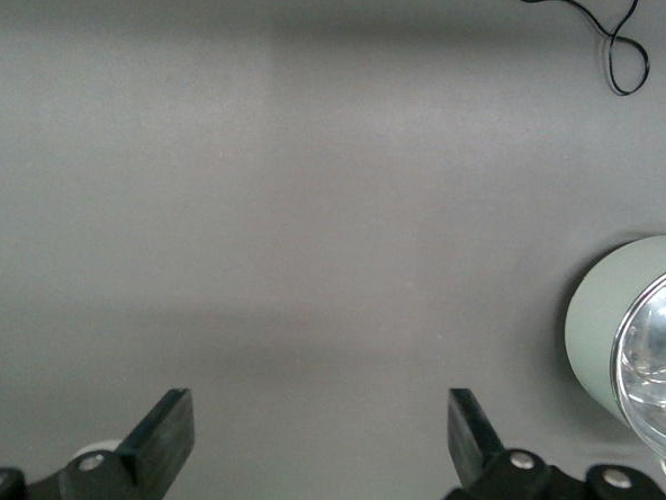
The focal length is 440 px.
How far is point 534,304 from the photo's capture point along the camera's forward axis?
591mm

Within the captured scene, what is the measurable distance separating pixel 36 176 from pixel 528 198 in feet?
2.217

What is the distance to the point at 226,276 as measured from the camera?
61.3 cm

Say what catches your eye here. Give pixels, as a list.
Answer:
- loose black cable [613,41]

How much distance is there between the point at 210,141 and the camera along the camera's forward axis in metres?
0.588

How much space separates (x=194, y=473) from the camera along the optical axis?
26.06 inches

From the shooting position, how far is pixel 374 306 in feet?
1.989

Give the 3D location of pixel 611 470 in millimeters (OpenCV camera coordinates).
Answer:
(65, 51, 99)

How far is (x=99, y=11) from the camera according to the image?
0.573 metres

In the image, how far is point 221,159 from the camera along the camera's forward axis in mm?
591

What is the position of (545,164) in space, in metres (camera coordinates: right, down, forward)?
(0.278, -0.111, 0.564)

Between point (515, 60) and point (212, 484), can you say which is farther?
point (212, 484)

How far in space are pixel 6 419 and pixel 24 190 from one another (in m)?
0.353

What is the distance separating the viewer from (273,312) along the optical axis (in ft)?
2.023

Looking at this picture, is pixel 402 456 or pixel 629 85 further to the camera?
pixel 402 456

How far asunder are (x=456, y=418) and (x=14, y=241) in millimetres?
701

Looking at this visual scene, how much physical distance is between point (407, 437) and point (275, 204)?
0.386 m
